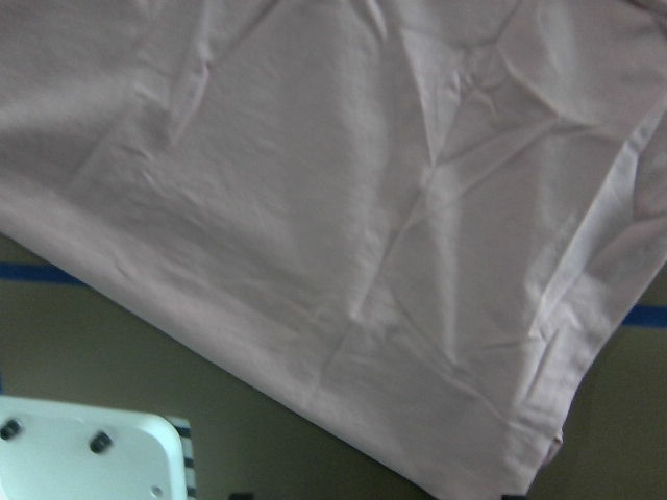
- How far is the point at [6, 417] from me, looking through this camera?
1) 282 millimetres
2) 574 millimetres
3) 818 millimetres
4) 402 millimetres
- 1
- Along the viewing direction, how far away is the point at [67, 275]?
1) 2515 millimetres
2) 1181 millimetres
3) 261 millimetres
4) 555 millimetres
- 3
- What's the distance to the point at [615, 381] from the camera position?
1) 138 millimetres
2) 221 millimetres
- 2
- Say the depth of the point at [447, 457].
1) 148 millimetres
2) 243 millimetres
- 2
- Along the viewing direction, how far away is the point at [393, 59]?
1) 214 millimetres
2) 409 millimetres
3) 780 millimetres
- 1
